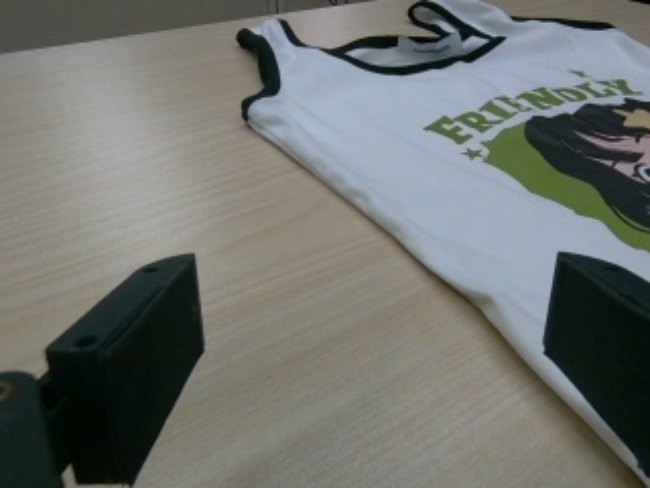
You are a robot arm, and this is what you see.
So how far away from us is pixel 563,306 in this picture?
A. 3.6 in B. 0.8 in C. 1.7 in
A.
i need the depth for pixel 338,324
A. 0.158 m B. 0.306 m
A.
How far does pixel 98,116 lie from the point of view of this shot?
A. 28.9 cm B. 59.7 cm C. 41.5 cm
A.
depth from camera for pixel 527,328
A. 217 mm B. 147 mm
B.
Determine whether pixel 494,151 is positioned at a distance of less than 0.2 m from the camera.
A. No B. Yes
A.
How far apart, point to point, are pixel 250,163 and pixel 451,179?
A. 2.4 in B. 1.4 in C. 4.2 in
C.
